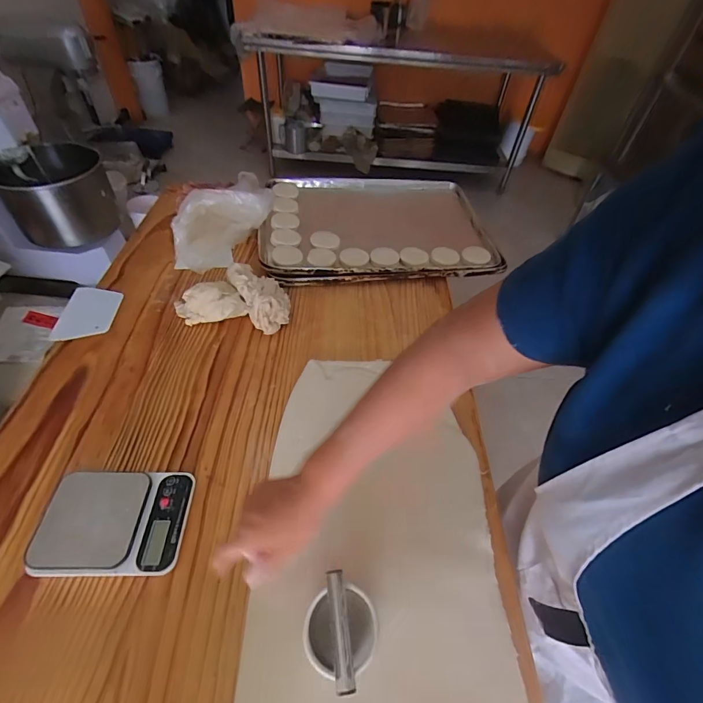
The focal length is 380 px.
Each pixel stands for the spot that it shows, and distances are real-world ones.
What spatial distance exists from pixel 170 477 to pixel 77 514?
4.33 inches

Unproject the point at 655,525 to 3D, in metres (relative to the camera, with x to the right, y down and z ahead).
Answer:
(0.173, 0.099, 0.218)

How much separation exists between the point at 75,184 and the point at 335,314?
97.2 cm

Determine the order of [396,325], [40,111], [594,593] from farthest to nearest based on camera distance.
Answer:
[40,111], [396,325], [594,593]

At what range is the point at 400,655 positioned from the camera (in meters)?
0.432

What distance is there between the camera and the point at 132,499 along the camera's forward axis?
1.651 ft

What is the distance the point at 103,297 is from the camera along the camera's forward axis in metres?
0.747

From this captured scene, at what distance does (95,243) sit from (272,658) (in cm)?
140.4

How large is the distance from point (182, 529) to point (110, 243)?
3.994ft

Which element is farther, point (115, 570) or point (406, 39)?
point (406, 39)

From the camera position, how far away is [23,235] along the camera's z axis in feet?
4.155

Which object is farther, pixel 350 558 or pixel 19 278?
pixel 19 278

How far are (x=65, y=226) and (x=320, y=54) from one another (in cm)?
96.6

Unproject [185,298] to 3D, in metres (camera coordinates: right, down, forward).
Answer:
(-0.311, -0.100, 0.717)

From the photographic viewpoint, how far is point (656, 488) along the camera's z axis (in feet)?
0.710

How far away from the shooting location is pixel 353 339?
2.473 feet

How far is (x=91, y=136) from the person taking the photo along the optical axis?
4.597 feet

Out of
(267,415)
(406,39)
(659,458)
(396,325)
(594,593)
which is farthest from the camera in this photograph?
(406,39)

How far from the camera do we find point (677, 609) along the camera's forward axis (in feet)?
0.692

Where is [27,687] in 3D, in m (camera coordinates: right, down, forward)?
(-0.344, 0.357, 0.405)

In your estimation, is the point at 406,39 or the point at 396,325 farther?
the point at 406,39

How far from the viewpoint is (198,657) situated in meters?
0.427

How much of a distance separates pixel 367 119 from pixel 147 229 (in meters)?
0.796
